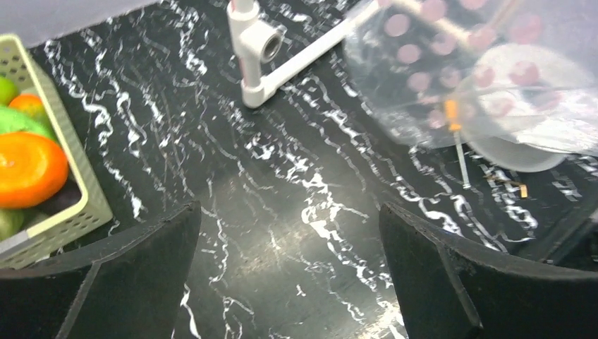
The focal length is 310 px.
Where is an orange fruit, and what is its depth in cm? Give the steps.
Pixel: (34, 162)
Edges: (34, 134), (34, 205)
Size in pixels = 205 - 134 = 71 px
True size ~ 7.5 cm
Distance = focal length * true size / size in pixels = 310 * 7.5 / 71 = 32.7 cm
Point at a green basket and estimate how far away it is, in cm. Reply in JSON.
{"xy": [56, 229], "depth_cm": 33.7}
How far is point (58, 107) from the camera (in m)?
0.415
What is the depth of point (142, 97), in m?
0.480
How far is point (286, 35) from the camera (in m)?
0.553
